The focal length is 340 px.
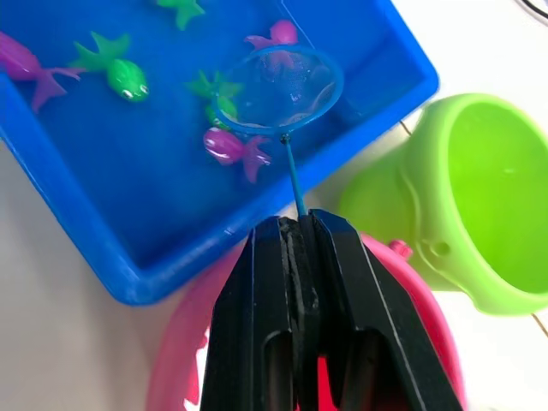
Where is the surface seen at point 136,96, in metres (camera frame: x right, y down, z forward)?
(-0.073, -0.056, 0.175)

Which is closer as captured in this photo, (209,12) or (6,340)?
(6,340)

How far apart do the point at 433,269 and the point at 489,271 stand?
0.076 feet

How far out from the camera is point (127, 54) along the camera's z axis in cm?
18.1

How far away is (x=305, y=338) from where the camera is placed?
0.202 ft

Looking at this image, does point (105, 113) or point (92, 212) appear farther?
point (105, 113)

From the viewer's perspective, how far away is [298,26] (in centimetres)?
23.9

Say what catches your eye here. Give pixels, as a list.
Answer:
- net (283, 85)

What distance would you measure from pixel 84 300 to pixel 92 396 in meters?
0.044

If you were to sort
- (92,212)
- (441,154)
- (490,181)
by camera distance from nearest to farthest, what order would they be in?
(92,212), (441,154), (490,181)

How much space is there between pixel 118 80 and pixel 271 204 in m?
0.105

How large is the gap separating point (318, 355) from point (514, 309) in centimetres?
14.1

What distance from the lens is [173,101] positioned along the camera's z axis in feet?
0.618

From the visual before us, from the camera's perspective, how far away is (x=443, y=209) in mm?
152

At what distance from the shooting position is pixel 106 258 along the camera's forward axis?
113 mm

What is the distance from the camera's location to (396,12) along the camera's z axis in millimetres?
205

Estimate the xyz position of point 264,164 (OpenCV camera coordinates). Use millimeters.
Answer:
(-6, -23, 199)

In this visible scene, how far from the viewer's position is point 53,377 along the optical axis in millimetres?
147
